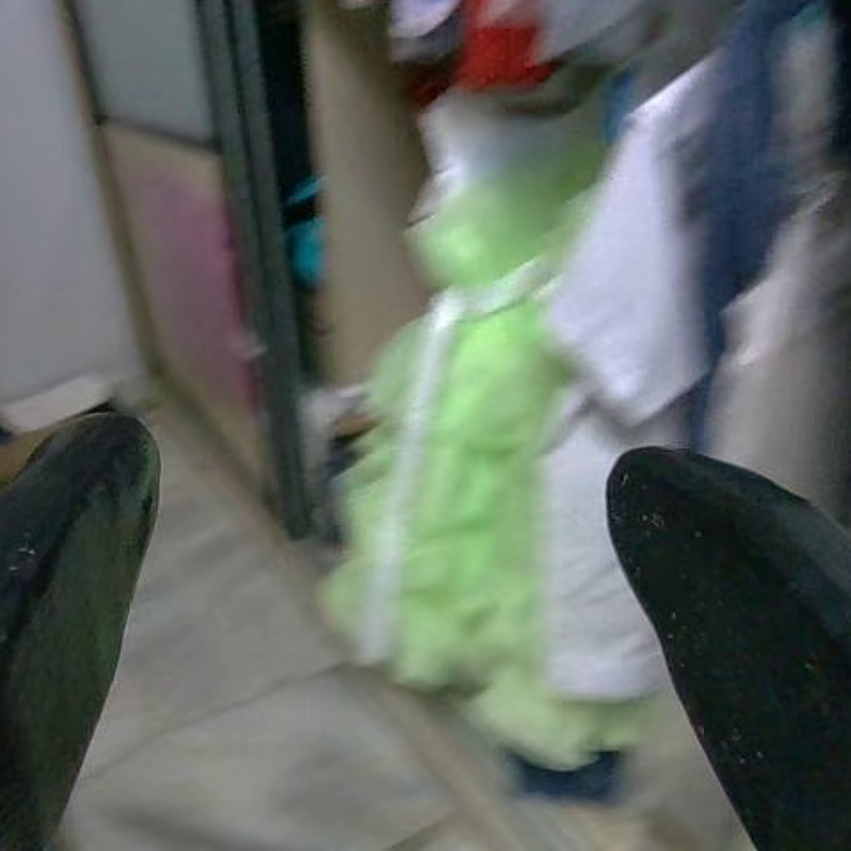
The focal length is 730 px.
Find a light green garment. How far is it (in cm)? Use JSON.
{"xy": [463, 610], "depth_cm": 73.4}
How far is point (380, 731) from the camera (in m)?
0.91
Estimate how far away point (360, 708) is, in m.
0.94
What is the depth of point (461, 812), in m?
0.83
